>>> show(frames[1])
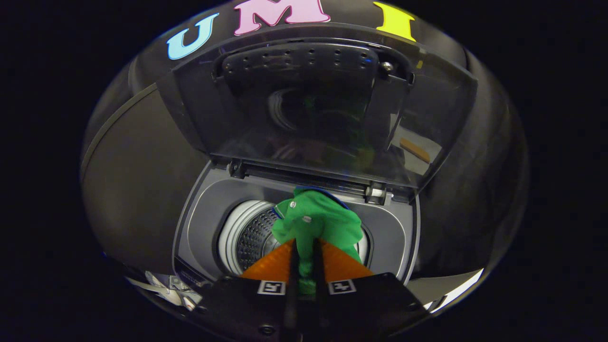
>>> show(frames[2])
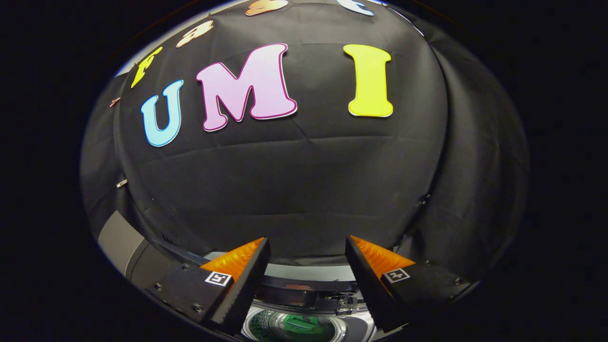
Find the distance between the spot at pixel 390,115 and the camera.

17.8 inches

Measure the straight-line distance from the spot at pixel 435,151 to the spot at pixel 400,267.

26.9 inches

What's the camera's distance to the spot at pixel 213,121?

18.3 inches

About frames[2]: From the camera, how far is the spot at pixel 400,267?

2.8 inches

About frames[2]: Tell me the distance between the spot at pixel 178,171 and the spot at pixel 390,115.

38.5 inches

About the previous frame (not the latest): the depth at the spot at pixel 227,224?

10.9 inches

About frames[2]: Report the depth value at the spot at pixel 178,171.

21.9 inches

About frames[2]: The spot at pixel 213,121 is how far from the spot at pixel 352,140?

20.7 inches

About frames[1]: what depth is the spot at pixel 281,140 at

8.6 inches

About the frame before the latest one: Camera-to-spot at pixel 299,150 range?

9.0 inches

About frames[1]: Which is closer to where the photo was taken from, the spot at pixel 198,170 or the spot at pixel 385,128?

the spot at pixel 385,128

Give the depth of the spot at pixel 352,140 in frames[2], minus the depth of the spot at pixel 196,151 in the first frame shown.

9.0 inches

